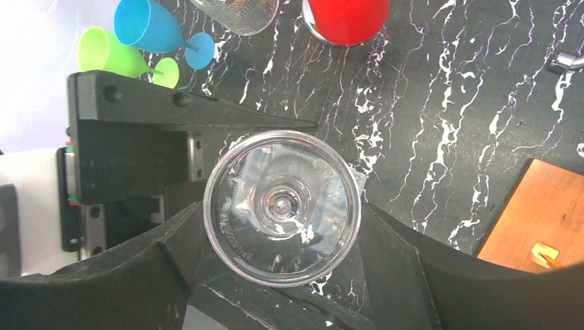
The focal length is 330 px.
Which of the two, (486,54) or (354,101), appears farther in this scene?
(354,101)

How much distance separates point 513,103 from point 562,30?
0.103 metres

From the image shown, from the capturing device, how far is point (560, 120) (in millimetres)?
412

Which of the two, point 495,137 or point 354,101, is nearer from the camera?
point 495,137

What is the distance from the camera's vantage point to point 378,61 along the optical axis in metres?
0.507

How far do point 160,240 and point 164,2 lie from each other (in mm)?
749

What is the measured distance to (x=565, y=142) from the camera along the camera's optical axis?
1.344 ft

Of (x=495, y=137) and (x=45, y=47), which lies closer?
(x=495, y=137)

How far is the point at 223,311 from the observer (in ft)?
2.054

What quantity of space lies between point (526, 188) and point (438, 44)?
0.230 metres

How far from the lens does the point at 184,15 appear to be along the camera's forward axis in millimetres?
673

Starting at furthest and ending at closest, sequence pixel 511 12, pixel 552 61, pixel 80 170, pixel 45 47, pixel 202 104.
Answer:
1. pixel 45 47
2. pixel 511 12
3. pixel 552 61
4. pixel 202 104
5. pixel 80 170

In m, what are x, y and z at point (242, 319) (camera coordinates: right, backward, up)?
(-0.094, -0.608, -0.292)

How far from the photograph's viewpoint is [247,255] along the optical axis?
0.146m

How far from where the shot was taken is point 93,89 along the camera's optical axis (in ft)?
0.453

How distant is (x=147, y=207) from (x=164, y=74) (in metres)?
0.584

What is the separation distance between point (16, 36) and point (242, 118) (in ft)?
2.288

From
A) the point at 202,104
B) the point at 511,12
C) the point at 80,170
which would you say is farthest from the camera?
the point at 511,12

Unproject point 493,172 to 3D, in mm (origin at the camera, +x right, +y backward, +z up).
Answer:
(275, -442, -11)

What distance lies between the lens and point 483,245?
0.432 metres

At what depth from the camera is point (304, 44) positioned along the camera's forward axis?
0.560 meters

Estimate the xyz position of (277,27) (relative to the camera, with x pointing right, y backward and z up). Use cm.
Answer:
(-2.6, -58.1, 24.7)

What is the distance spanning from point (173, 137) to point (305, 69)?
0.405m
